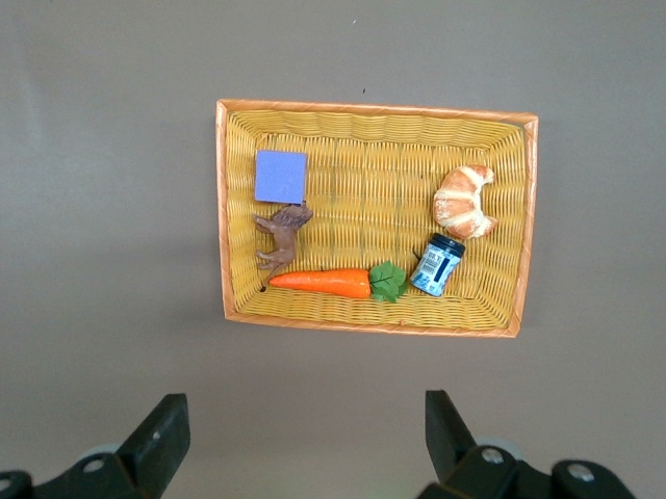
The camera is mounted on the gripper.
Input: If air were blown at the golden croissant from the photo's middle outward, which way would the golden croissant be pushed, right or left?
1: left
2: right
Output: 2
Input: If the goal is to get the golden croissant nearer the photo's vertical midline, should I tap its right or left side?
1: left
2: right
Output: 2
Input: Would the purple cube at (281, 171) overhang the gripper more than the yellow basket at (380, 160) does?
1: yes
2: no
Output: 2
